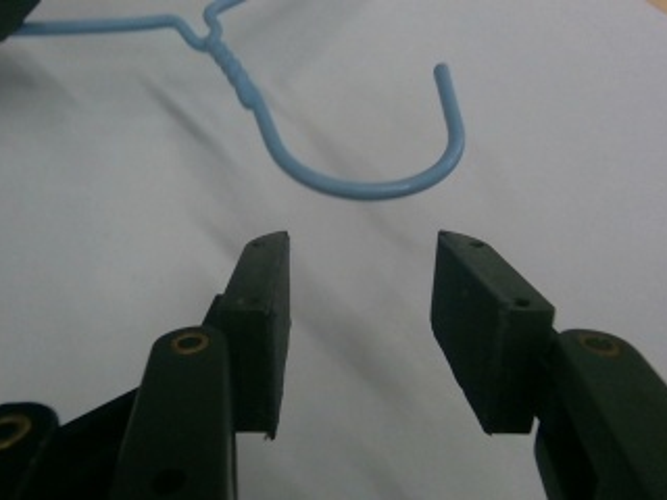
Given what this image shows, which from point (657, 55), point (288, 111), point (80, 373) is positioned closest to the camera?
point (80, 373)

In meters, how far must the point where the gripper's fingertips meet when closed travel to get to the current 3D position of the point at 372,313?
0.04

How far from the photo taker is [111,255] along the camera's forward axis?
142 millimetres

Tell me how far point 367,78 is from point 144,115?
0.09 metres

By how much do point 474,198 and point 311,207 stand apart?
6.1 cm

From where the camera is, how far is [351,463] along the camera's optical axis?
12.7 cm

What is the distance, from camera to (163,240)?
0.481ft

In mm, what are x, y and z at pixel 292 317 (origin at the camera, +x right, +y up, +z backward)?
(-13, -21, -142)

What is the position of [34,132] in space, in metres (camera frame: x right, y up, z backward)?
(-0.106, 0.042, -0.157)

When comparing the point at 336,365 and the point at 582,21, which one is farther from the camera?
the point at 582,21

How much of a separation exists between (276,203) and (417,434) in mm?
87

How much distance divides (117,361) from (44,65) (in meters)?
0.12

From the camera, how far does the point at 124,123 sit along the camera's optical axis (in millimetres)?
163

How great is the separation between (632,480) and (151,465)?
5.0cm

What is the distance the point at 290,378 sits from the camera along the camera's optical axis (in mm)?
134

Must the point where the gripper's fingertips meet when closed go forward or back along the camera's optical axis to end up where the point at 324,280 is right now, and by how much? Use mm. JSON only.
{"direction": "forward", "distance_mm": 36}

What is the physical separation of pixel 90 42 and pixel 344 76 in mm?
103

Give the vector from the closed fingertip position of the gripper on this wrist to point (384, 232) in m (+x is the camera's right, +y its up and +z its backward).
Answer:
(0.012, 0.013, -0.047)

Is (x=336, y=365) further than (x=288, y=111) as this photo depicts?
No

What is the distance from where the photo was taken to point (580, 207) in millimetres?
176

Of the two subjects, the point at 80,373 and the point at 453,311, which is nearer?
the point at 453,311

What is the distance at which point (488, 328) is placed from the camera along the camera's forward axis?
7.7 centimetres

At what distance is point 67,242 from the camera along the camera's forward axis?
0.14 metres

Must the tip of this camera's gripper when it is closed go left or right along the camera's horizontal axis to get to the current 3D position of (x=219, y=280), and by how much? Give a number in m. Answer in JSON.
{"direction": "left", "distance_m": 0.042}

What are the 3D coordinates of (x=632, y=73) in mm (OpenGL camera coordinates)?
(138, 82, -212)

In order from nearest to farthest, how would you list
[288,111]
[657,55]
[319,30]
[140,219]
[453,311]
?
1. [453,311]
2. [140,219]
3. [288,111]
4. [319,30]
5. [657,55]

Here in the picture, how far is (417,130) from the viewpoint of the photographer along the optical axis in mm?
181
